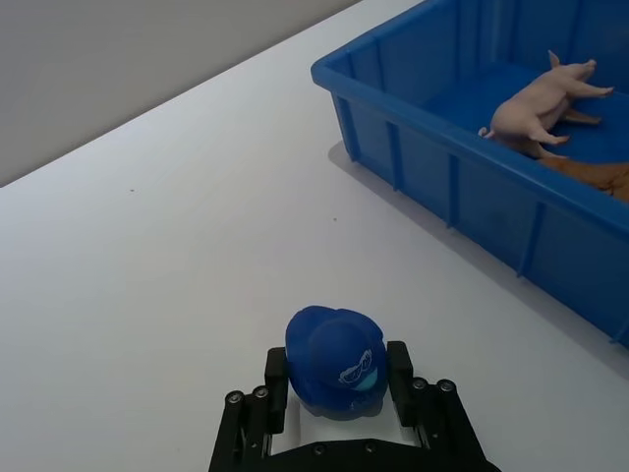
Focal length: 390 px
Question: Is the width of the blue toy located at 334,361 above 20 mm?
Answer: Yes

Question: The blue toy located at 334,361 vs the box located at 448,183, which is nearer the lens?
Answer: The blue toy

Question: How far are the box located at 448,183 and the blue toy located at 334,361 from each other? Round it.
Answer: 10 cm

